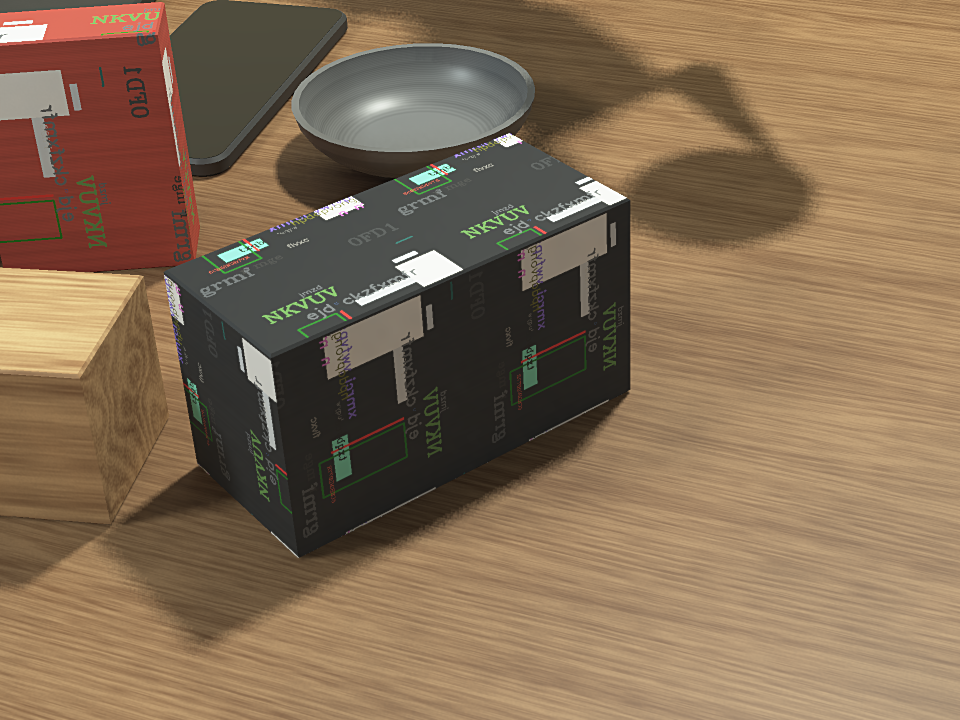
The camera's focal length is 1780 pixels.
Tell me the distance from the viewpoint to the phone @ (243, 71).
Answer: 781 millimeters.
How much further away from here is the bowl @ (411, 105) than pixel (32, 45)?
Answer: 142 millimeters.
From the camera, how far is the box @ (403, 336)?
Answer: 508 millimeters.
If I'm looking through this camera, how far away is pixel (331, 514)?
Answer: 521 millimeters.
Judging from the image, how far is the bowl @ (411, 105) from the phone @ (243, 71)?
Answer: 83 millimeters.
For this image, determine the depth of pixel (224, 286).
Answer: 511 millimeters.
